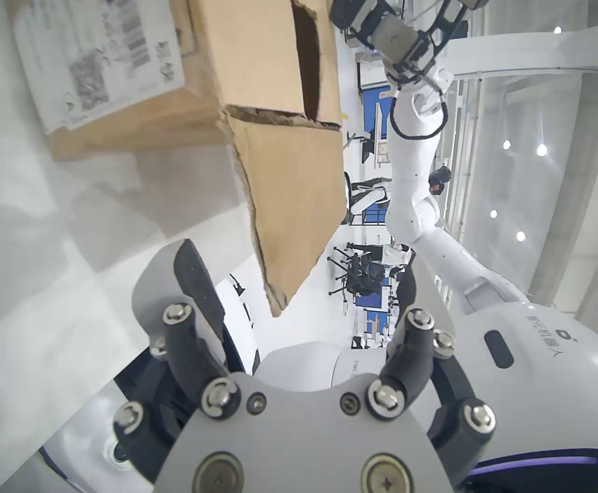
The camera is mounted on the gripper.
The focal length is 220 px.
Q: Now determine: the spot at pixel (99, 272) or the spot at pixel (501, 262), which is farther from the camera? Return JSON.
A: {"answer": "spot at pixel (501, 262)"}
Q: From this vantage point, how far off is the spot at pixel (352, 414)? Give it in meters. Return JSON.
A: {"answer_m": 0.06}
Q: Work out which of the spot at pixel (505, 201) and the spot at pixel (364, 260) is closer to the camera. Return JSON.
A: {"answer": "spot at pixel (364, 260)"}
